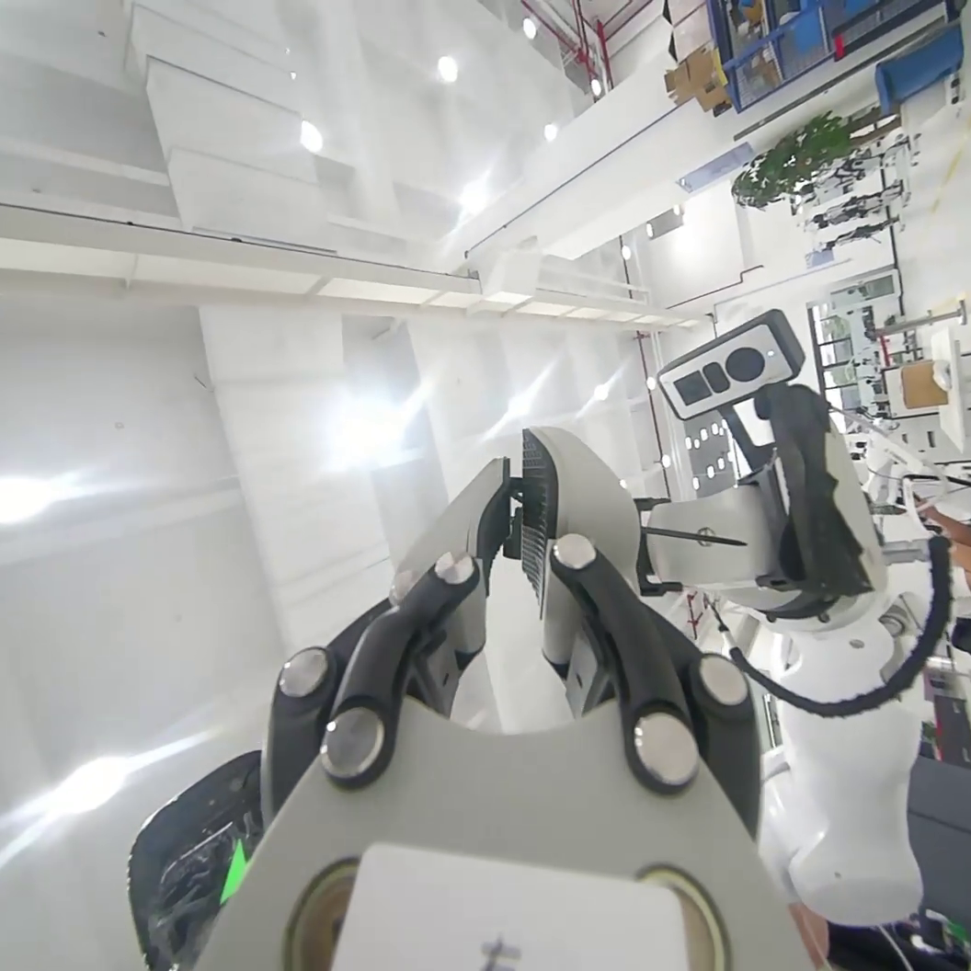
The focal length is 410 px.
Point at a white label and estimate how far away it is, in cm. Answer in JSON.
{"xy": [423, 908], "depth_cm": 4.5}
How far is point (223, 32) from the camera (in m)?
3.882
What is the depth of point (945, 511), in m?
2.077
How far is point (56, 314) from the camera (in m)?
3.640
